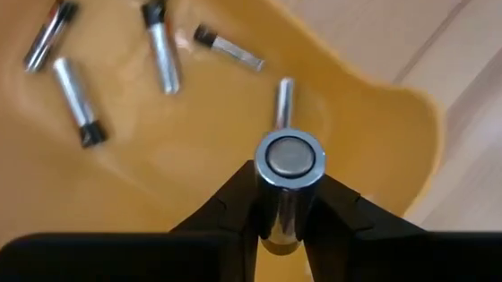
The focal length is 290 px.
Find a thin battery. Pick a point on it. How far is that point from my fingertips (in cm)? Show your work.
Where the fingertips would meet: at (275, 174), depth ~ 11.0 cm
Thin battery: at (207, 37), depth ~ 16.9 cm
Ahead = object depth - fingertip depth = 16.9 - 11.0 = 5.9 cm
Right of the fingertips ~ -3.4 cm
Down from the fingertips ~ -7.0 cm
Distance = sqrt(ahead**2 + right**2 + down**2) = sqrt(5.9**2 + (-3.4)**2 + (-7.0)**2) = 9.8 cm
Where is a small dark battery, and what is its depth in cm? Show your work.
Position in the image: (64, 8)
Edge pixels: (29, 71), (68, 0)
Span in the image = sqrt((68 - 29)**2 + (71 - 0)**2) = 81 px
Actual span ~ 4.4 cm
Distance from the camera = focal length * actual span / span in the image = 290 * 4.4 / 81 = 15.8 cm
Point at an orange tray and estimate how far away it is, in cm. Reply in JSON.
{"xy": [130, 184], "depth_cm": 17.4}
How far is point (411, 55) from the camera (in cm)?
19.6
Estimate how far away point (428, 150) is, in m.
0.122
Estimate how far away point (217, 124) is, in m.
0.181
